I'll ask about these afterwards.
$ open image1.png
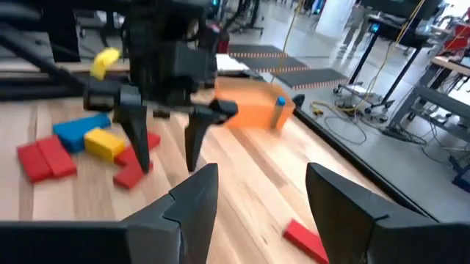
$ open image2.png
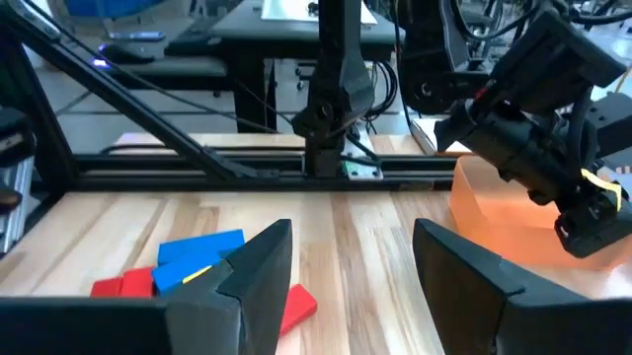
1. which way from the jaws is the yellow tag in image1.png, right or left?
Left
